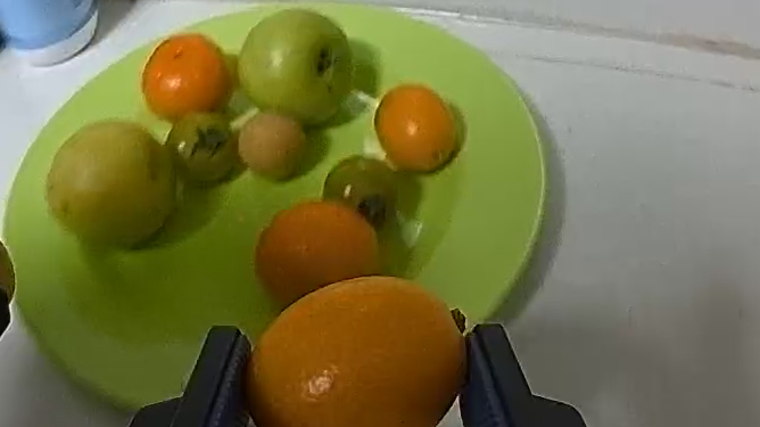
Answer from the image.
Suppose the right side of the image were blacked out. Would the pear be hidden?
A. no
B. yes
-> A.
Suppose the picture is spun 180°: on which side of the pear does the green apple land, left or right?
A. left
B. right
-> A.
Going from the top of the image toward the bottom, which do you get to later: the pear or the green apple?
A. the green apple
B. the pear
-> B.
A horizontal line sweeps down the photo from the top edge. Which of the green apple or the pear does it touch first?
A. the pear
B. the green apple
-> B.
